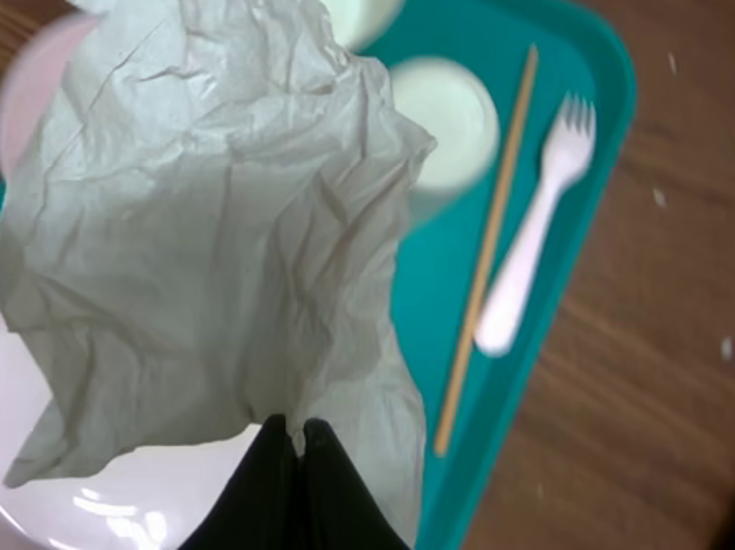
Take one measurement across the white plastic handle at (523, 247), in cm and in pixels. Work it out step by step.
Actual size ≈ 10.5 cm
Edge pixels: (488, 353), (546, 179)
Size in pixels = sqrt((546 - 488)^2 + (353 - 179)^2) = 183 px
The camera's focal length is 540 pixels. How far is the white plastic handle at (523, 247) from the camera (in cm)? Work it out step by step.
Distance from the camera = focal length * actual size / size in pixels = 540 * 10.5 / 183 = 31.0 cm
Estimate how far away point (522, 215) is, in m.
0.307
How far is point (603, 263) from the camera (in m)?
0.316
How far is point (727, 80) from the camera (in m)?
0.325
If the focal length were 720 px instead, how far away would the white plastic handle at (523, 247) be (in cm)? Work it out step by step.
Distance from the camera = focal length * actual size / size in pixels = 720 * 10.5 / 183 = 41.3 cm
